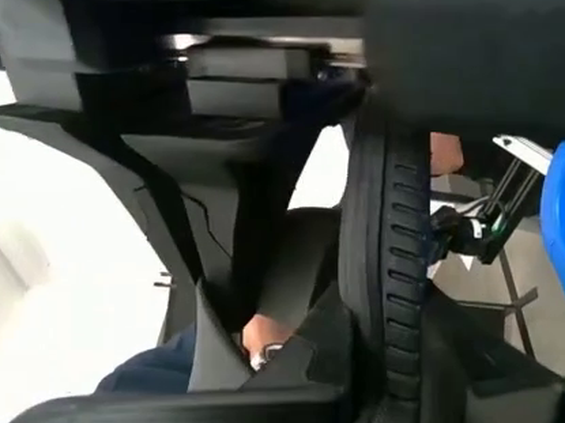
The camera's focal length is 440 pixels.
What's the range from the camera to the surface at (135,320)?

Approximately 332.3 centimeters

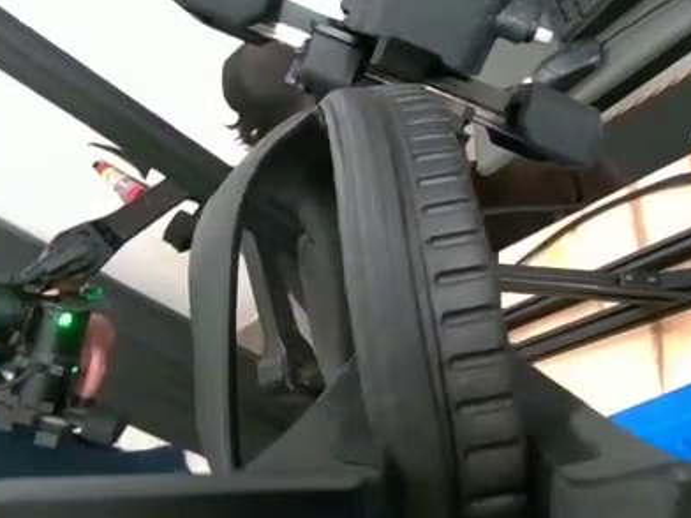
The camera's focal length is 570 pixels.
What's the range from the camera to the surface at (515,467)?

Approximately 6.6 centimeters

